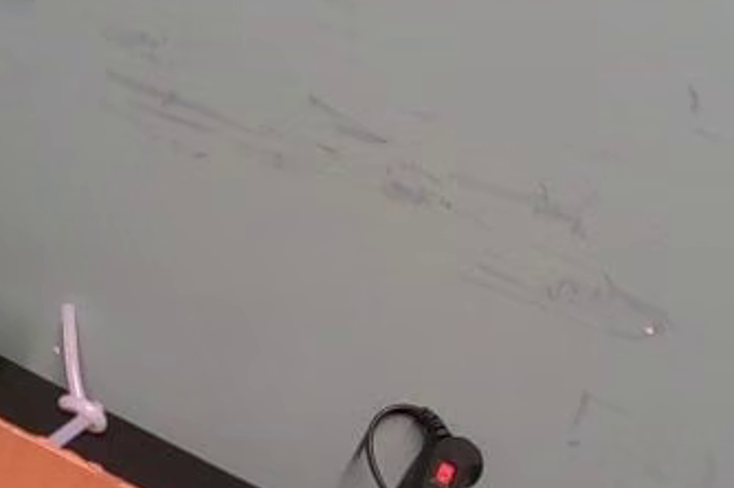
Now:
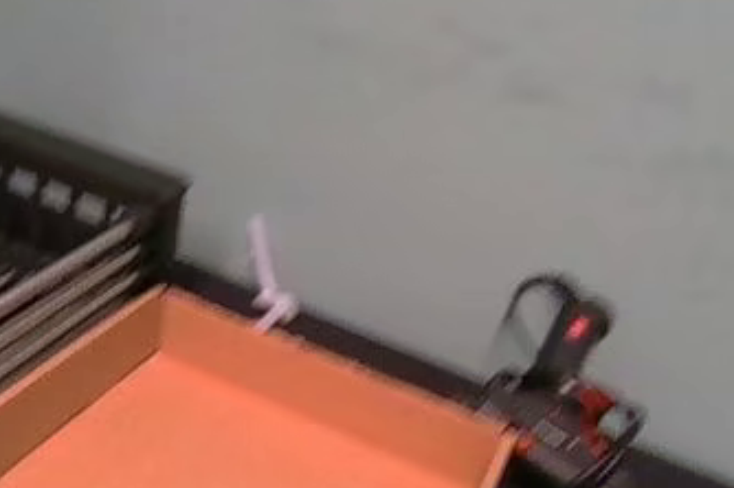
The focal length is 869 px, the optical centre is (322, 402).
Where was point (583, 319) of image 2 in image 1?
[451, 464]
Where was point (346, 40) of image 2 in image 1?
[195, 110]
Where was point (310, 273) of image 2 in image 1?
[125, 378]
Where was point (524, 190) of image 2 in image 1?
[389, 306]
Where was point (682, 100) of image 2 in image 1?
[574, 224]
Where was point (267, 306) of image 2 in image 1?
[72, 412]
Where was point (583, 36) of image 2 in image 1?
[470, 139]
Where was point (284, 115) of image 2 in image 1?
[113, 188]
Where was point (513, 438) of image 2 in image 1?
out of view
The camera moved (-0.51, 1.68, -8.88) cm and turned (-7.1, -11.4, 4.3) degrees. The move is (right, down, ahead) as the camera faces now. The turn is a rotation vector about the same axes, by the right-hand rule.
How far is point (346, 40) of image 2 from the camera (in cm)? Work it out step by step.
Match in image 1: (195, 110)
Lens distortion: small
Corrected for the turn = (195, 110) rotated by (7.1, 11.4, -4.3) degrees = (340, -7)
Shift in y = -7 - 40 = -47 px
Pixels from centre = -7 - 402 = -409 px
Depth = (focal length × move down - pixels from centre × move ahead) / shift = (869 × 1.68 - (-409) × (-8.88)) / (-47) = (1459.92 - 3631.92) / (-47) = -2172 / (-47) = 46.2 cm
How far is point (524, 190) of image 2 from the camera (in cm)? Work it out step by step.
Match in image 1: (389, 306)
Lens distortion: small
Corrected for the turn = (389, 306) rotated by (7.1, 11.4, -4.3) degrees = (560, 177)
Shift in x = 560 - 524 = 36 px
Pixels from centre = 560 - 322 = 238 px
Depth = (focal length × move right - pixels from centre × move ahead) / shift = (869 × (-0.51) - 238 × (-8.88)) / 36 = (-443.19 - (-2113.44)) / 36 = 1670.25 / 36 = 46.4 cm
